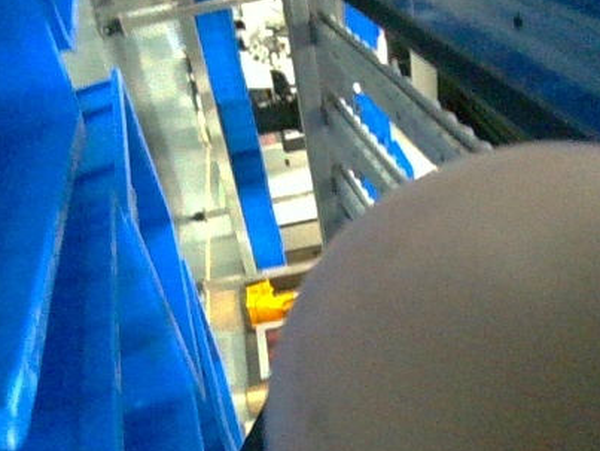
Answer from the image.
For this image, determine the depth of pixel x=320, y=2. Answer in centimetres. ~93.5 centimetres
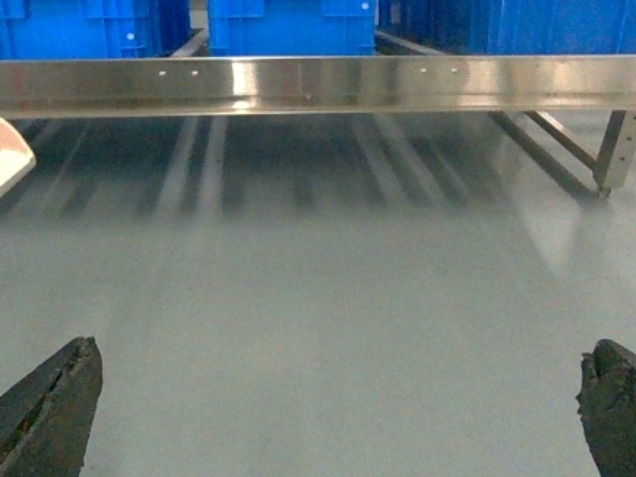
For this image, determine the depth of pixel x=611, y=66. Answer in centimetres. ~112.5 centimetres
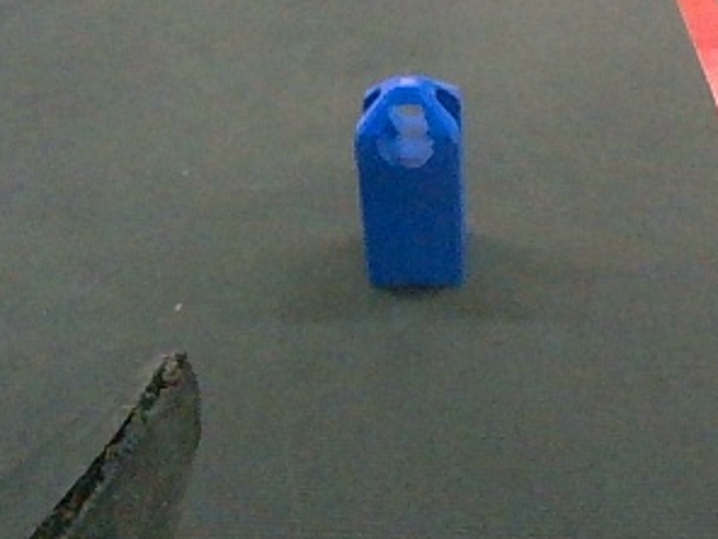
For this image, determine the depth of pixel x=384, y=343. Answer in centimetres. ~44.0 centimetres
